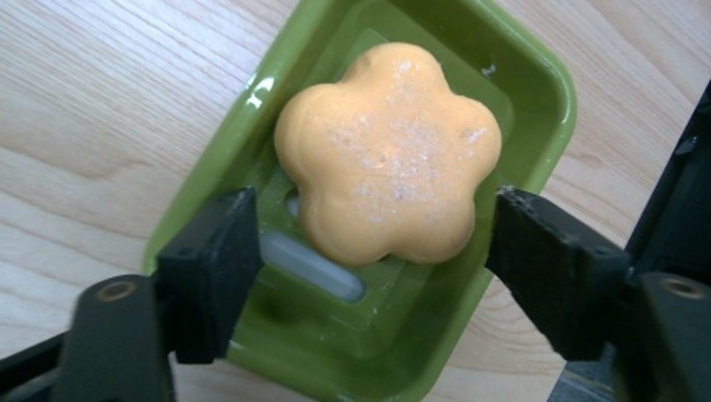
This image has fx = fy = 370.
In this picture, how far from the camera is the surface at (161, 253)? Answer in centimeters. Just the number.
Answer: 6.4
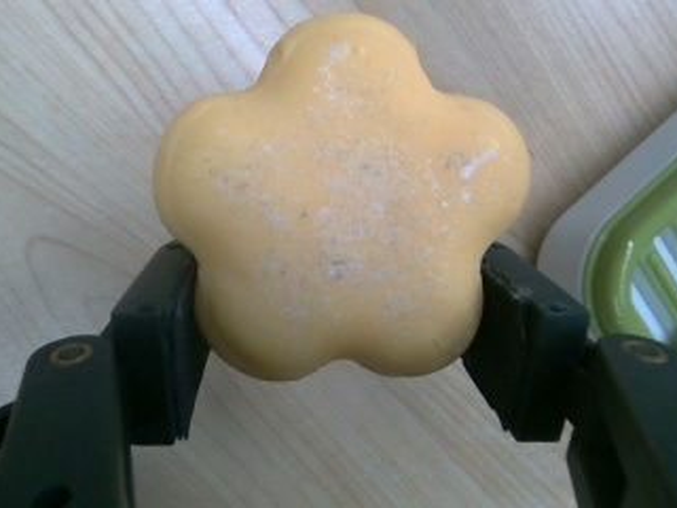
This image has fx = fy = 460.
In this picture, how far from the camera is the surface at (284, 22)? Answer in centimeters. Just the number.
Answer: 12.9
